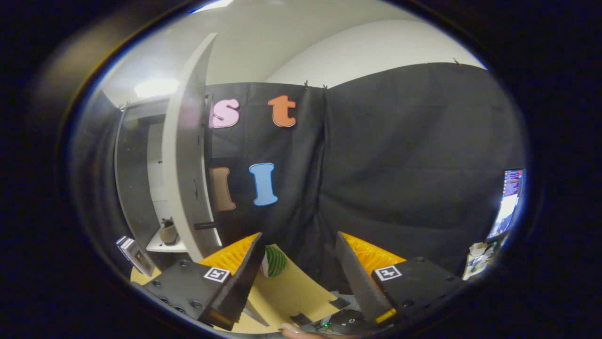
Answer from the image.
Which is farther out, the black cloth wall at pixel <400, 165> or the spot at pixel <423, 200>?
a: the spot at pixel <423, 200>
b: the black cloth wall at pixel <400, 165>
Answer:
b
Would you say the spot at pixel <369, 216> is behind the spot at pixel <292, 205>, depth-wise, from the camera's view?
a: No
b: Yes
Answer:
a
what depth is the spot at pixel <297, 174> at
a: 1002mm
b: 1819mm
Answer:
a
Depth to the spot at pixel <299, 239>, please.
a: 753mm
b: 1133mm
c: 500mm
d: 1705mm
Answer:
b
